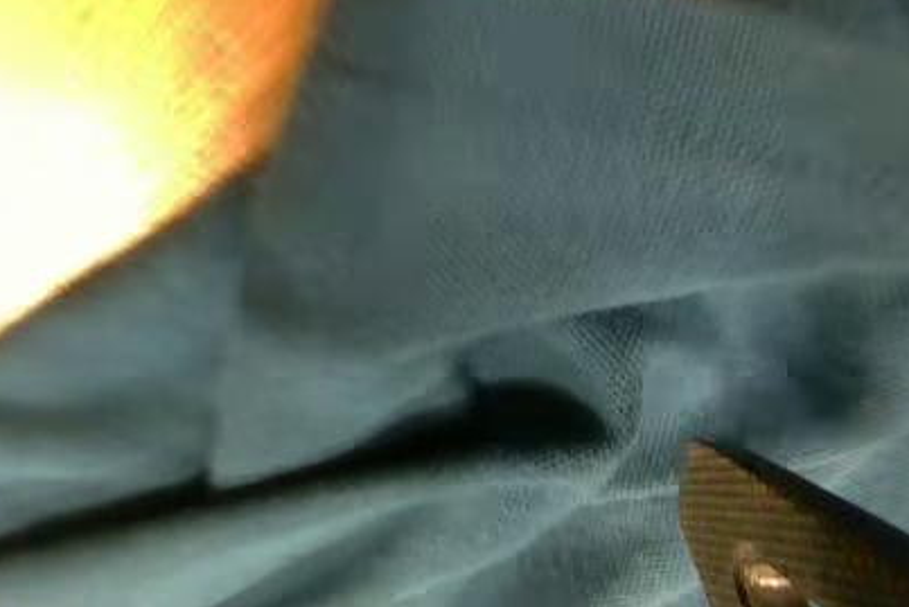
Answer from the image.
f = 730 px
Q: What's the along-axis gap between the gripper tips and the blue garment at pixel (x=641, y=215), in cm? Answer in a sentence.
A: The blue garment at pixel (x=641, y=215) lies ahead of the gripper tips, along the gripper axis, by 3.5 cm.
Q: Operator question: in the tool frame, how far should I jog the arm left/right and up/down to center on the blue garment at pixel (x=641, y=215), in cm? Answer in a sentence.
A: In the gripper's own frame, pointing the fingers straight at the blue garment at pixel (x=641, y=215) calls for a shift of 4.7 cm right and 2.0 cm up.
